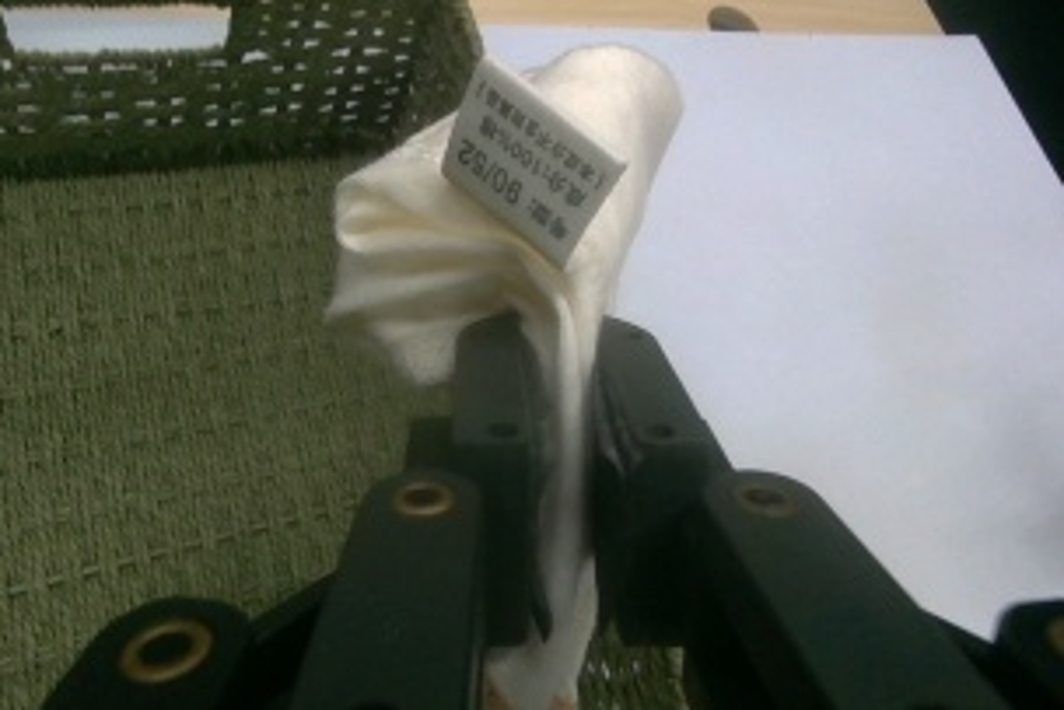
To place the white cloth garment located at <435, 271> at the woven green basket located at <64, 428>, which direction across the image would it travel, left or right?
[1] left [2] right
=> [1]
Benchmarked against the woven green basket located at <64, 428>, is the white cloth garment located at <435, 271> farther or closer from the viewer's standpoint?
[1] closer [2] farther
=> [1]
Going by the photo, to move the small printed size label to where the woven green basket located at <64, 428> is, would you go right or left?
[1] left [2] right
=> [1]
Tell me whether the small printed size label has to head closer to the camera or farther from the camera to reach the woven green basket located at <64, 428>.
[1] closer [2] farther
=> [2]
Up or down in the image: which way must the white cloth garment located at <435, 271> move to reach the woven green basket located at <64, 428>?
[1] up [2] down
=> [2]
